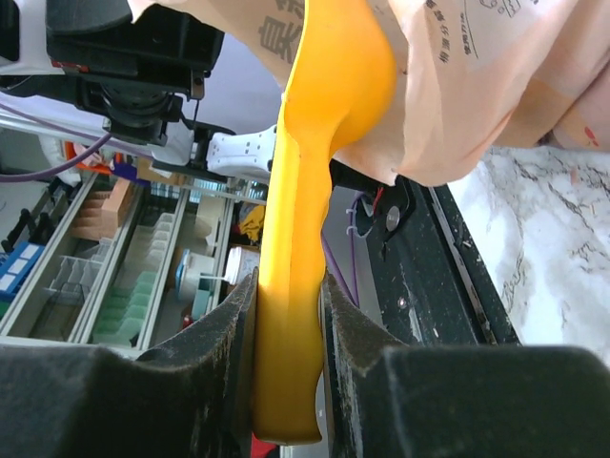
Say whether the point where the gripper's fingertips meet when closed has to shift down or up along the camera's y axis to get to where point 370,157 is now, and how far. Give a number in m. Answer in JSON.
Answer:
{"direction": "up", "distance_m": 0.054}

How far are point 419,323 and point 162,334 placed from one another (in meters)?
2.025

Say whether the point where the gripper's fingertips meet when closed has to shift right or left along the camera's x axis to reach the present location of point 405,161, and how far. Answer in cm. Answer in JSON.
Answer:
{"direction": "right", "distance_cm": 4.9}

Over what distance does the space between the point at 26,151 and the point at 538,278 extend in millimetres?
3385

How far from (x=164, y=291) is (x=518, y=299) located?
7.443 feet

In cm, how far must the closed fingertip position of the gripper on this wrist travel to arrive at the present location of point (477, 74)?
11.8

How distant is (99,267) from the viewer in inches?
85.71

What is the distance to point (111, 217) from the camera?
7.560 ft

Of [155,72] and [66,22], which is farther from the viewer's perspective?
[155,72]

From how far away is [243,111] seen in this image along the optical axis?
0.747 m

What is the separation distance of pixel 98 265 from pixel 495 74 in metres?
2.423

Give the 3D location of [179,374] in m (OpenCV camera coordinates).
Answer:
(-0.017, 0.019, 0.050)

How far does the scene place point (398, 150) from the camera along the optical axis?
0.175 m

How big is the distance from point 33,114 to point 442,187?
0.755 meters

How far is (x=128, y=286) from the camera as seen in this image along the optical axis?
2.227 metres

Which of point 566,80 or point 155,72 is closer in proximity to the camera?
point 566,80

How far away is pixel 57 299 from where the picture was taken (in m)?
2.007

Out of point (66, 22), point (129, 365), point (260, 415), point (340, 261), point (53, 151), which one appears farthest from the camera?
point (53, 151)

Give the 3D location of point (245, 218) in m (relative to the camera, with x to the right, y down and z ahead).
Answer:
(-0.458, -0.096, 2.765)

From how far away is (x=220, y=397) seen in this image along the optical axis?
0.073 m

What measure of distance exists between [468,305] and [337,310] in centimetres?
24.5

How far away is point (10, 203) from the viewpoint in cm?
249.9

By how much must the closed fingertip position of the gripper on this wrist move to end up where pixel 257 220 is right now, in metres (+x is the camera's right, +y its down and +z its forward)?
(-0.357, -0.093, 2.592)

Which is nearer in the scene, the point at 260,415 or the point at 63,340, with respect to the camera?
the point at 260,415

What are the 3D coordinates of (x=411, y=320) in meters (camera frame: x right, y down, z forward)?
(0.103, 0.088, 0.371)

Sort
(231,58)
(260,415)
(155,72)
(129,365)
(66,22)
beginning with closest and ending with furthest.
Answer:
(129,365) < (260,415) < (66,22) < (155,72) < (231,58)

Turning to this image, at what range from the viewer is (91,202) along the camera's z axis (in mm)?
2443
